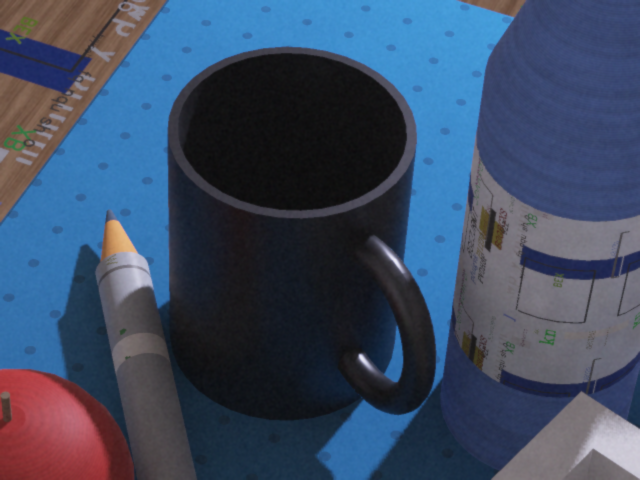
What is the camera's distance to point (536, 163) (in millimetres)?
545

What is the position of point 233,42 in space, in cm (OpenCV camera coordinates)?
(-3.3, -7.5, 77.2)

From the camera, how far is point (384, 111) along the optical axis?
2.059 feet

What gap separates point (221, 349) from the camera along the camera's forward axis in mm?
631

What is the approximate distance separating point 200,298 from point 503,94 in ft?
0.42

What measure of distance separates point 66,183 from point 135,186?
0.079ft

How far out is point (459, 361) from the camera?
0.62 metres

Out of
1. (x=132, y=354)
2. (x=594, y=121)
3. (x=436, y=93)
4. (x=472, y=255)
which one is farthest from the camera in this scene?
(x=436, y=93)

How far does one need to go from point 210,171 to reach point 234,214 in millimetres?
69

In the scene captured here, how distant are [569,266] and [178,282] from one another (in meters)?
0.13

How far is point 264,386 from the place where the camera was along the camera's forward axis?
0.64 meters

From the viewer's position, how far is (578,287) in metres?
0.57

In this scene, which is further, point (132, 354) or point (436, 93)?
point (436, 93)

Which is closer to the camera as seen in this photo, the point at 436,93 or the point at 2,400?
the point at 2,400

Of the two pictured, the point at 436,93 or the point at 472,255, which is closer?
the point at 472,255

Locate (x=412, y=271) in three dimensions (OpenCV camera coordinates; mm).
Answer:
(31, 11, 695)

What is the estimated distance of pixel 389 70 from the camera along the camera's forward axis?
765mm

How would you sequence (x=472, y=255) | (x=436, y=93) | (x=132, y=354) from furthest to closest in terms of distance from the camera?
(x=436, y=93) > (x=132, y=354) > (x=472, y=255)

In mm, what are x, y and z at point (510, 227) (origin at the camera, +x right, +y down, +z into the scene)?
(53, -3, 567)

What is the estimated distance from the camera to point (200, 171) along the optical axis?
0.65 m

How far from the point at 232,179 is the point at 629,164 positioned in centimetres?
16.6

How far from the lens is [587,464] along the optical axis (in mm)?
554

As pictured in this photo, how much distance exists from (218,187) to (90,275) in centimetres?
5.9
